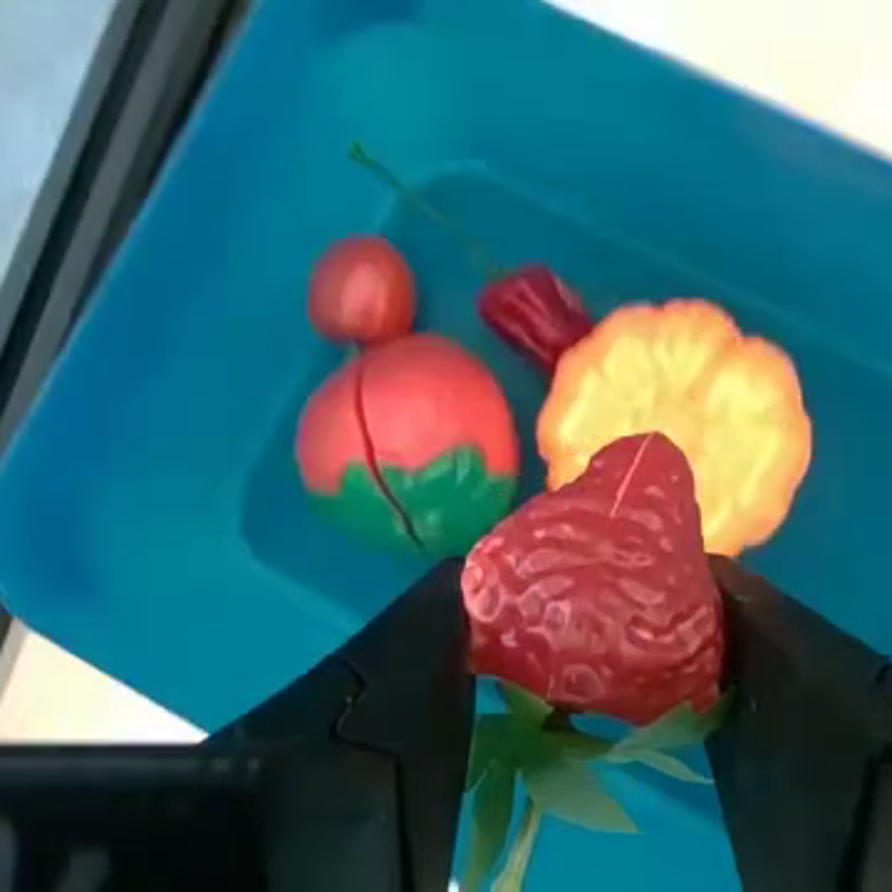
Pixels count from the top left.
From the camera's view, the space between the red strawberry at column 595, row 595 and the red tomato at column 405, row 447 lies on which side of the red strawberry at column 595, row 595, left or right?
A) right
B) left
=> B) left
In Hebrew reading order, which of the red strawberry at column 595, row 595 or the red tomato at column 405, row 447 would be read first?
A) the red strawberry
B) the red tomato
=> A) the red strawberry
